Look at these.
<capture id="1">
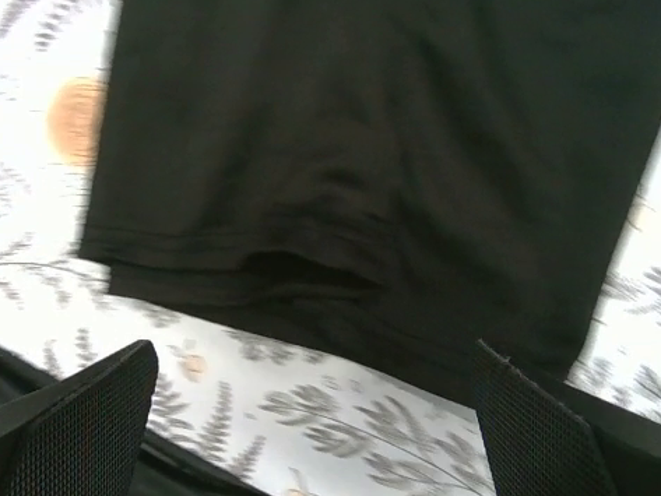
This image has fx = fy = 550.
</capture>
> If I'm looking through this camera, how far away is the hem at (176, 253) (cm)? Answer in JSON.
{"result_cm": 22.6}
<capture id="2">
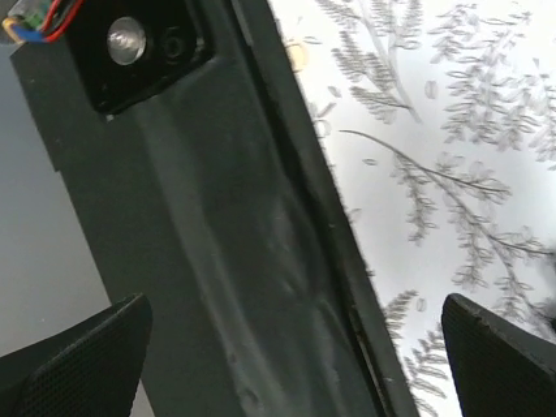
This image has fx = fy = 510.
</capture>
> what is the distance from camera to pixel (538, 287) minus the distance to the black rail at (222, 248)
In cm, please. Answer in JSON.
{"result_cm": -5.8}
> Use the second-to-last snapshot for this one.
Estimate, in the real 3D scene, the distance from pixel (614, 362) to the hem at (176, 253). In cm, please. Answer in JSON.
{"result_cm": 17.6}
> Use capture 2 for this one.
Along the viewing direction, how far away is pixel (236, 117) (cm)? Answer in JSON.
{"result_cm": 21.9}
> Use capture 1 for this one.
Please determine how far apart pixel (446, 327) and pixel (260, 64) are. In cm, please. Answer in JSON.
{"result_cm": 12.7}
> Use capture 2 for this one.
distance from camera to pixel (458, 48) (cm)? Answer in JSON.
{"result_cm": 17.5}
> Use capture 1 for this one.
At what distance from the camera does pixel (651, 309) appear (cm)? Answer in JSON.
{"result_cm": 20.2}
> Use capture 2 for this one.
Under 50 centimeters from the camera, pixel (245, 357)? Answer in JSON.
{"result": true}
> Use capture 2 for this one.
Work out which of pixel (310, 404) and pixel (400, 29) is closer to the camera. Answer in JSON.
{"result": "pixel (400, 29)"}
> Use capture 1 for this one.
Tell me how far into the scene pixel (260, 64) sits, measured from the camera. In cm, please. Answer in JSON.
{"result_cm": 22.2}
